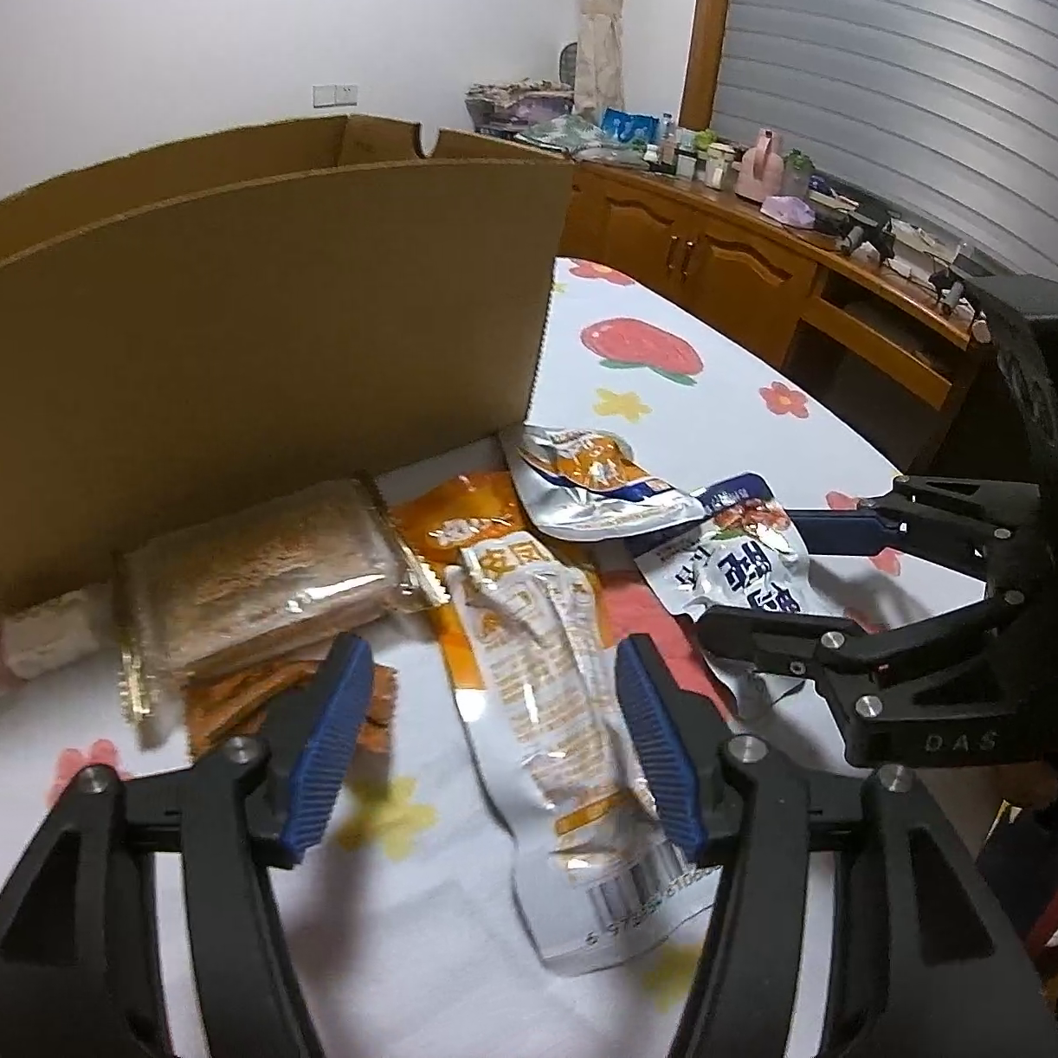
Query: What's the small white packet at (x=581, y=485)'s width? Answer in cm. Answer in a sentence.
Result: The true width of the small white packet at (x=581, y=485) is 6.6 centimetres.
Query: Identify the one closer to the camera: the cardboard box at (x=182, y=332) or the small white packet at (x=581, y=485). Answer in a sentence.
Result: Out of the cardboard box at (x=182, y=332) and the small white packet at (x=581, y=485), closest to the camera is the cardboard box.
